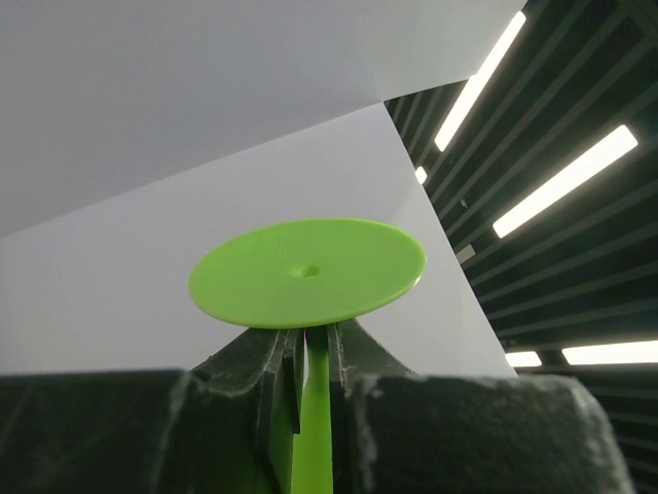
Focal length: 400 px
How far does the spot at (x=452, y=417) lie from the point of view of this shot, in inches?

I'd estimate 1.2 inches.

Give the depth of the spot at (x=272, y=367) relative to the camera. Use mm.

Roughly 76 millimeters.

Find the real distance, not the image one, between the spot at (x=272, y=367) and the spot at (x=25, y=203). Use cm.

approx 87.9 centimeters

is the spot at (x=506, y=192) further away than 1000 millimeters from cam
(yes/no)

yes

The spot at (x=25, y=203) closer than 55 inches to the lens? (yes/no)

yes

